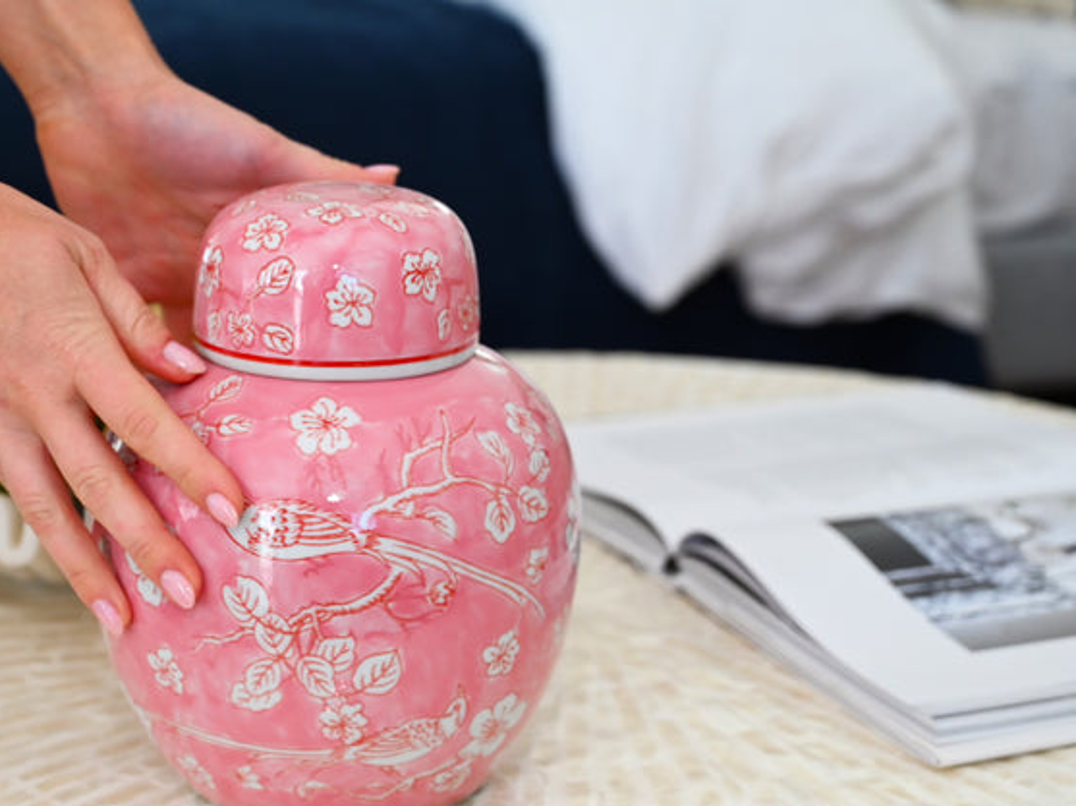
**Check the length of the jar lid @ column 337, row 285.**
10.3 cm

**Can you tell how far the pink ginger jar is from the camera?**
75.1 cm

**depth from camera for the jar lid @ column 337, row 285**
76.8 cm

